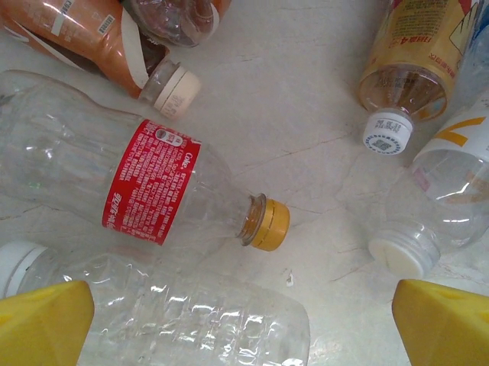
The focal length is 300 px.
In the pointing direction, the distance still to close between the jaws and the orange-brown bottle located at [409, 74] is 14.8 centimeters.
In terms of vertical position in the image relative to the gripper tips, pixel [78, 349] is further down.
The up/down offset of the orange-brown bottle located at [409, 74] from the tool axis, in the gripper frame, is 5.1 centimeters up.
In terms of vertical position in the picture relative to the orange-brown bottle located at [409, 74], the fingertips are further down.
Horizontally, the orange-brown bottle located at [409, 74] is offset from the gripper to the right.
